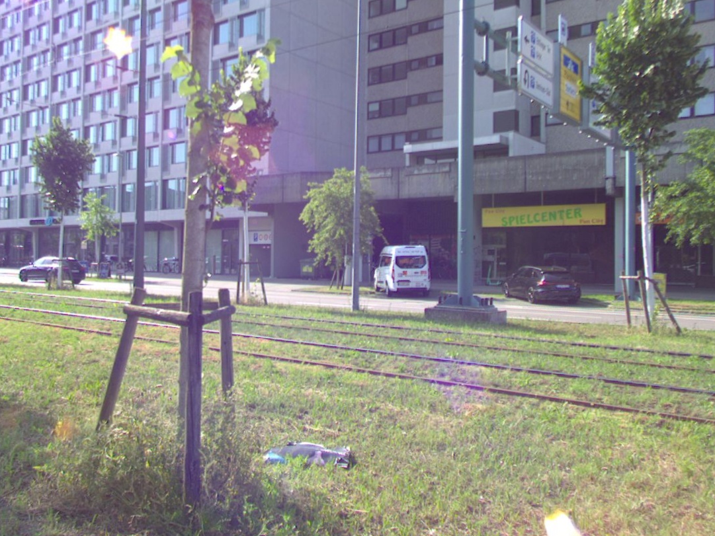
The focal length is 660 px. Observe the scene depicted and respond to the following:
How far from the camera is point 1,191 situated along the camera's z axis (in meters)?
66.5

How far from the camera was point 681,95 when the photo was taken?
531 inches

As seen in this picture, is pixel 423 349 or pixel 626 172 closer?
pixel 423 349

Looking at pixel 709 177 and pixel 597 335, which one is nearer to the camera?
pixel 597 335

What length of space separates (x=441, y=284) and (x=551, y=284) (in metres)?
12.6

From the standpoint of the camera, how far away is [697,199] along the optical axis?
24877 millimetres

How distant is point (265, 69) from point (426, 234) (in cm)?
4177

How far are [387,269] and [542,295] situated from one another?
7.34 meters

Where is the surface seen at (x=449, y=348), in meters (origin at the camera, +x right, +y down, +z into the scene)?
(1.31, 1.15, 10.04)

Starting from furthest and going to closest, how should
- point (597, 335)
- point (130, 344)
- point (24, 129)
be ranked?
1. point (24, 129)
2. point (597, 335)
3. point (130, 344)

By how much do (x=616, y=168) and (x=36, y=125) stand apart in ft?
179

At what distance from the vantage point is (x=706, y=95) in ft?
44.5

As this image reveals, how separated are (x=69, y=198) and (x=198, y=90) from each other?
23.2 metres

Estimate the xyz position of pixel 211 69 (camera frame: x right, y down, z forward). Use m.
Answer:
(-0.79, -1.05, 3.47)

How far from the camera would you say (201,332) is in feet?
37.8

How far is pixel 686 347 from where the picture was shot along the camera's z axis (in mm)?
11048

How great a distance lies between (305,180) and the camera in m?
39.8

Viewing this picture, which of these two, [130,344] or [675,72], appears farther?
[675,72]

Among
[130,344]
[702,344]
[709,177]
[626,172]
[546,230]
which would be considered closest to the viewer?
[130,344]

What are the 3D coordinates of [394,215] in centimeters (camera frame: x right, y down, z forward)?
(259, -375, 4924)

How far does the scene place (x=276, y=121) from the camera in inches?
727

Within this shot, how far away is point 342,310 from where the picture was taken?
1730 centimetres

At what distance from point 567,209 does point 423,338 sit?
24952 mm
